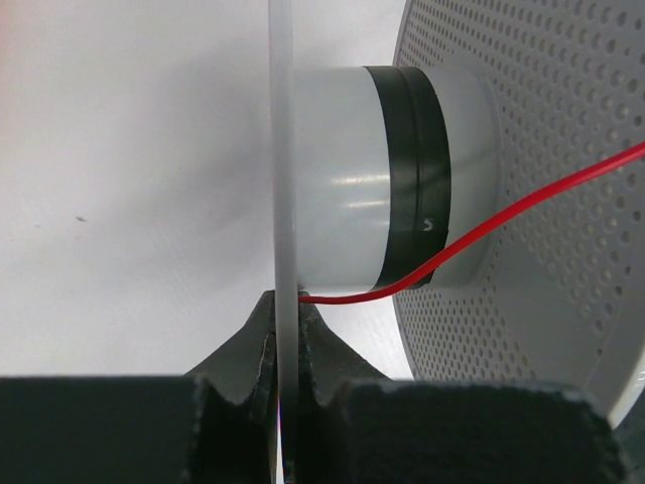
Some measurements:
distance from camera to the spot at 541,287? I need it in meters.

Somewhere near 0.127 m.

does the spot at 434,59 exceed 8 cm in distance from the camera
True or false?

True.

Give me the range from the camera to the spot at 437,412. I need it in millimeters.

It's 32 mm away.

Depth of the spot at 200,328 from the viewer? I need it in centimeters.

It's 30.6 cm away.

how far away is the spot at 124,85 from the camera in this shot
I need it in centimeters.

Around 28.7 cm.

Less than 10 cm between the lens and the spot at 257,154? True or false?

False.

